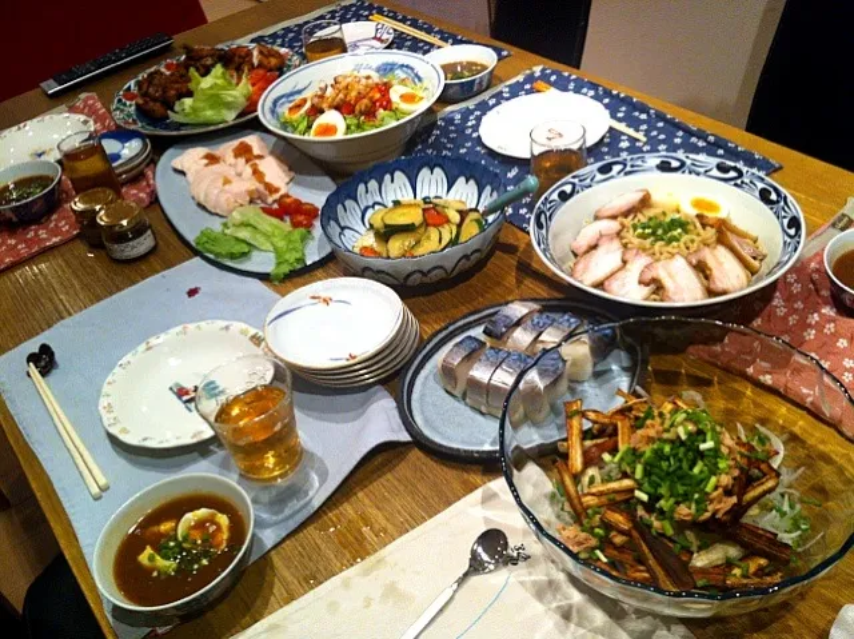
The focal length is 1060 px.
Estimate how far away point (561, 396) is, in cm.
93.9
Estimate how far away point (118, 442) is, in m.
1.027
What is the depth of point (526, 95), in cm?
140.0
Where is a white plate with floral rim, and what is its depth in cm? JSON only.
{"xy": [170, 383], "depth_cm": 106.8}
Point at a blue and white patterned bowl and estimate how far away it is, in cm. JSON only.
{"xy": [671, 178], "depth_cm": 113.7}
